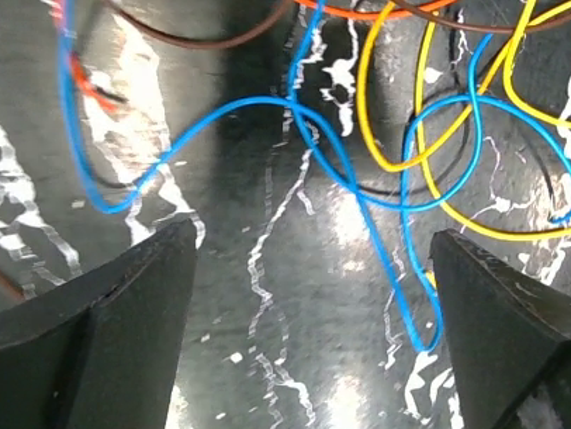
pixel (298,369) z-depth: 9.0 inches
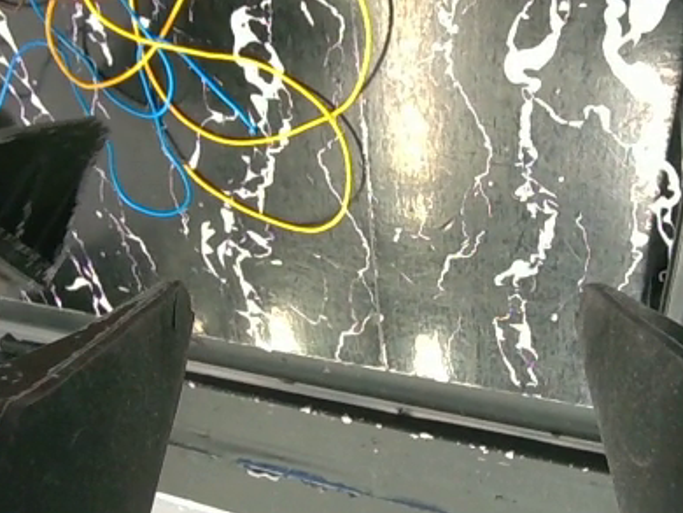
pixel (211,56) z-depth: 12.7 inches
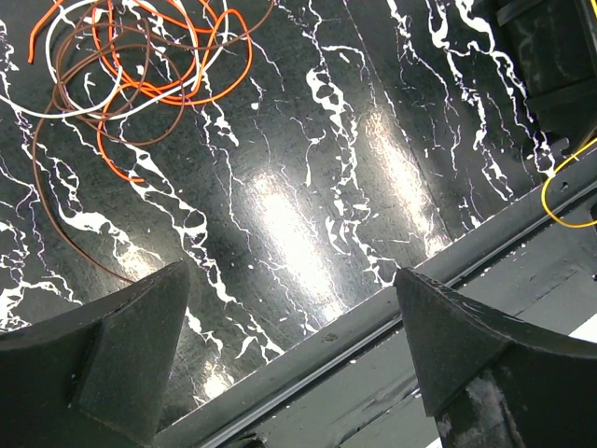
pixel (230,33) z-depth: 11.4 inches
